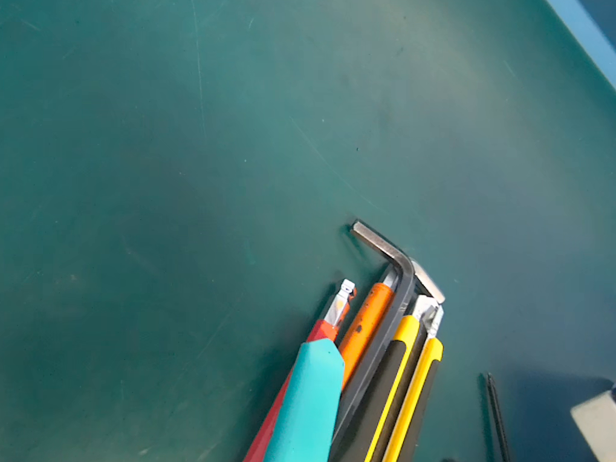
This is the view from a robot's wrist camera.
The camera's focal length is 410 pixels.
* **proximity winner the spot at pixel 569,161 vs the hex key at 388,250:** the hex key at 388,250
* **farther of the yellow knife at 391,413 and the spot at pixel 25,109:** the yellow knife at 391,413
* **depth at the spot at pixel 523,436:** 283 millimeters
* **the hex key at 388,250 → the spot at pixel 569,161 length:** 248 millimeters
* **the spot at pixel 531,439/the spot at pixel 243,429 closer to camera:** the spot at pixel 243,429
* **the spot at pixel 139,79 camera range:** 178 millimeters
* **the spot at pixel 222,231 distance to camera:** 188 millimeters
